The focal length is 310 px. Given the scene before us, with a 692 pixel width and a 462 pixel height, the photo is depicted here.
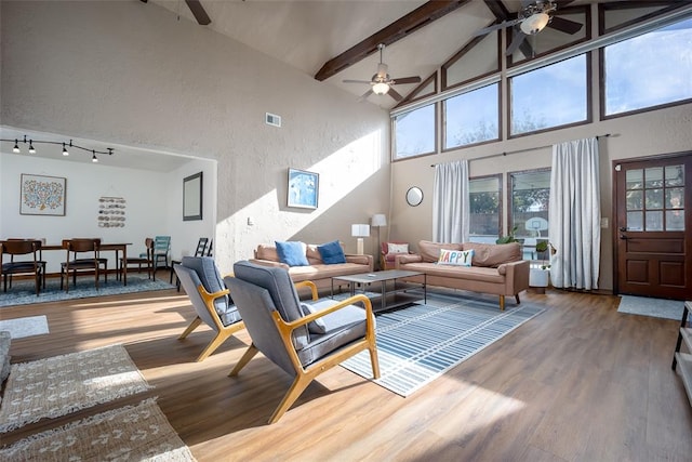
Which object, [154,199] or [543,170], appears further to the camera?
[154,199]

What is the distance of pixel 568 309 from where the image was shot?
3979mm

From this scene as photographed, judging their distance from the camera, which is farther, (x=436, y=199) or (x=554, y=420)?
(x=436, y=199)

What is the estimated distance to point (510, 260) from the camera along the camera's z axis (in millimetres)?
4625

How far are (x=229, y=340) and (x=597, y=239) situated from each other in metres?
5.52

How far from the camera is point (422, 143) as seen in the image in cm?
736

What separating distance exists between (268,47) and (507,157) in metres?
4.81

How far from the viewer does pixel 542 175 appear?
5.68 meters

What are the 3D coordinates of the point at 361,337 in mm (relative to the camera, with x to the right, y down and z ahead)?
(106, 717, 2111)

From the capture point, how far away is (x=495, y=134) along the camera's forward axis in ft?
20.3

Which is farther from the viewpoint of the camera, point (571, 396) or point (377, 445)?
point (571, 396)

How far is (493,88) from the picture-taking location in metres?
6.25

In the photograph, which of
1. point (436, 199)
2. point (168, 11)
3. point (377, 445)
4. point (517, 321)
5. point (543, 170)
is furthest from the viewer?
point (436, 199)

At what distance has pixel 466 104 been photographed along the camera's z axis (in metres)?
6.65

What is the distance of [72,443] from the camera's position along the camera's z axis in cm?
145

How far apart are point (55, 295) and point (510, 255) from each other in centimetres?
658

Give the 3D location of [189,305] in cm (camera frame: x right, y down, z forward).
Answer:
(-207, 99, 414)

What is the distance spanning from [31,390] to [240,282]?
1.50 metres

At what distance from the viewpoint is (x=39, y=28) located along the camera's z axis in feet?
11.7

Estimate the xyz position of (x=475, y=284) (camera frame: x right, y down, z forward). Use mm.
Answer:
(1759, 721, 4250)

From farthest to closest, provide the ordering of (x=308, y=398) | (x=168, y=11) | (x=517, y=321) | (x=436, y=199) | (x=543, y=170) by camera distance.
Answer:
(x=436, y=199)
(x=543, y=170)
(x=168, y=11)
(x=517, y=321)
(x=308, y=398)

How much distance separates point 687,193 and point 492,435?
17.0 ft

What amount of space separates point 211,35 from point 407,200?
503 centimetres
